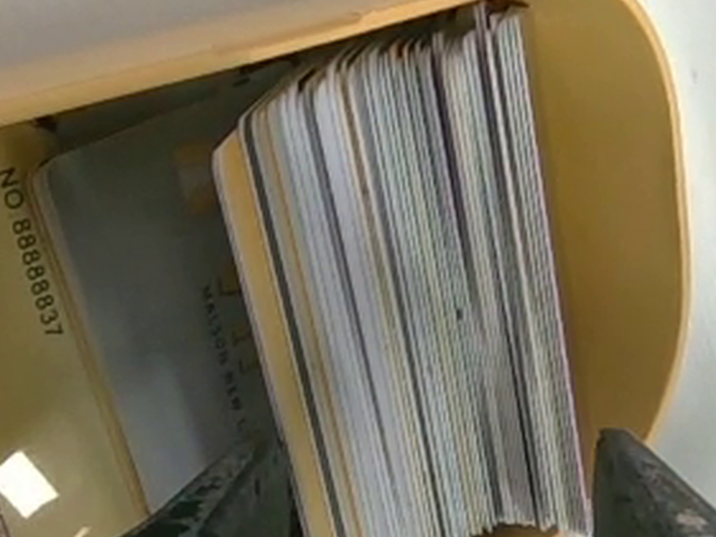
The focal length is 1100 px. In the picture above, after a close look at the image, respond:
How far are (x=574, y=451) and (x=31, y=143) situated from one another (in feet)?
0.328

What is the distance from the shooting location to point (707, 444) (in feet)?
1.075

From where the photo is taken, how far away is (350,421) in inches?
6.42

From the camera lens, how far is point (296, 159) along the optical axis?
0.495 feet

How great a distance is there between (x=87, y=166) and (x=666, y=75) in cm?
11.0

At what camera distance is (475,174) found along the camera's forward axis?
16.8 centimetres

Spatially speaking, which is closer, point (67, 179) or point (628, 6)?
point (67, 179)

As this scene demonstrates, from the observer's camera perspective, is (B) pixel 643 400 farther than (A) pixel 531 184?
Yes

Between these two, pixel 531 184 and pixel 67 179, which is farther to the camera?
pixel 531 184

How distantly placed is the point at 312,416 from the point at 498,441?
39mm

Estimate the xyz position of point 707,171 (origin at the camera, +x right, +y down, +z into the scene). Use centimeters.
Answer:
(9.9, -2.7, 30.7)

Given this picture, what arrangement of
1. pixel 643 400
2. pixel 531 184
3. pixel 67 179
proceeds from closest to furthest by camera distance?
pixel 67 179 < pixel 531 184 < pixel 643 400

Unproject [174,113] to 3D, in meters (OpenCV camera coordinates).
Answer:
(-0.026, -0.022, 0.163)

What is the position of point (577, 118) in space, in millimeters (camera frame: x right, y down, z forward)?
(44, -30, 216)

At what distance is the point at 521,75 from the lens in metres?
0.170

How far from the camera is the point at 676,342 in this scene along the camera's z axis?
0.221 metres

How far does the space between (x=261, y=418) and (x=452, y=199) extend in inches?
1.88

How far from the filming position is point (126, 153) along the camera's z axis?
15.8 cm

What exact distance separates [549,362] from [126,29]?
8.5 cm

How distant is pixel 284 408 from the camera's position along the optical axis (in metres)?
0.154

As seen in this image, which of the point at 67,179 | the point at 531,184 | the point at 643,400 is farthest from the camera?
the point at 643,400

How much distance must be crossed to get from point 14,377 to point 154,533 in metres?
0.055

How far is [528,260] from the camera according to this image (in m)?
0.175
